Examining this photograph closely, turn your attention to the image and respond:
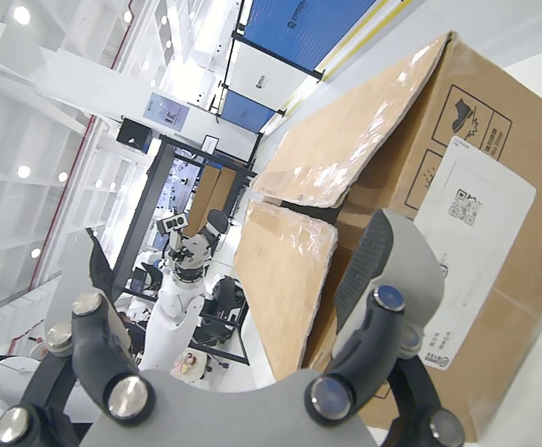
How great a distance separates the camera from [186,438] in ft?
0.190

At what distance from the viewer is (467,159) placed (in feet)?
0.533

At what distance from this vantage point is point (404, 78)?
0.170m

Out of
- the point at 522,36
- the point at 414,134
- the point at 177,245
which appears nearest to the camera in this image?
the point at 414,134

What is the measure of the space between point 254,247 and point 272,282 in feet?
0.326

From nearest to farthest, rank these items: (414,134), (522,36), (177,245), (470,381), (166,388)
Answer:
(166,388)
(414,134)
(470,381)
(177,245)
(522,36)

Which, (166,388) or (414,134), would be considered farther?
(414,134)

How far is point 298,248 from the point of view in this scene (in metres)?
0.222

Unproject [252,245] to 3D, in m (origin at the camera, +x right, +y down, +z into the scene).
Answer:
(-0.027, 0.033, 0.371)

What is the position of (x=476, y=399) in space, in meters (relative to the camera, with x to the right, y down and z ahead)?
(0.145, 0.125, 0.207)

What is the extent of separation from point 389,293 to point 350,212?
12.3 cm

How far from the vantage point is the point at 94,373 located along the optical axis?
0.062 metres

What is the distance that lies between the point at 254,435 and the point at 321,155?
0.205m

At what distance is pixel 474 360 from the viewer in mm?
196

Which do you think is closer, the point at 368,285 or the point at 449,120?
the point at 368,285

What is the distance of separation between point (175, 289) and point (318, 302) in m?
0.485

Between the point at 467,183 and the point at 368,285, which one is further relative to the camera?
the point at 467,183

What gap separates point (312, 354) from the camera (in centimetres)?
17.9

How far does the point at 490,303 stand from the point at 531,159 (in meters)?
0.095

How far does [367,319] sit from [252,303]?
244 mm

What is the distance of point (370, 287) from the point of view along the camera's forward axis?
77 mm

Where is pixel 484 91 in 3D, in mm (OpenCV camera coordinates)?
(124, -75, 157)

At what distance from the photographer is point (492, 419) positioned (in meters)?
0.218
